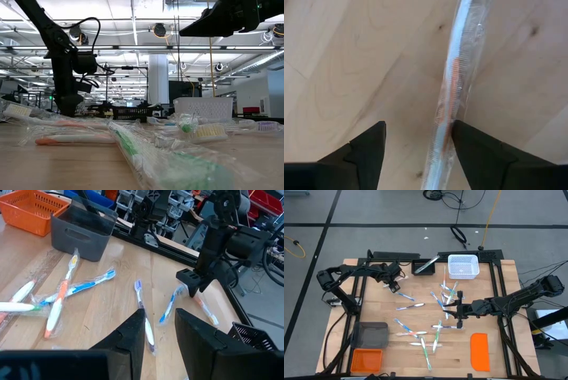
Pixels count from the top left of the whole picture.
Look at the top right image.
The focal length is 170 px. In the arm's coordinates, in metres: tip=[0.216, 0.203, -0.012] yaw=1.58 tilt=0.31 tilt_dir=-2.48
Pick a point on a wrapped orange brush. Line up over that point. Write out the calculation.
Wrapped orange brush: at (451, 100)
Going straight down, the gripper lands at: (418, 126)
Gap right in the image: about 0.019 m
Gap up in the image: about 0.019 m
Image right, in the arm's axes = (cos(yaw), sin(yaw)) = (cos(1.58), sin(1.58)) = (-0.009, 1.000)
Image up, in the arm's axes = (-sin(yaw), cos(yaw)) = (-1.000, -0.009)
Move = gap right * image right + gap up * image up = 0.019 * (-0.009, 1.000) + 0.019 * (-1.000, -0.009) = (-0.019, 0.019) m
Goal = tip + move = (0.216, 0.203) + (-0.019, 0.019) = (0.197, 0.222) m
Length of the move = sqrt((-0.019)^2 + 0.019^2) = 0.027 m
Already lined up (within 0.02 m)? 0.027 >= 0.02, so no
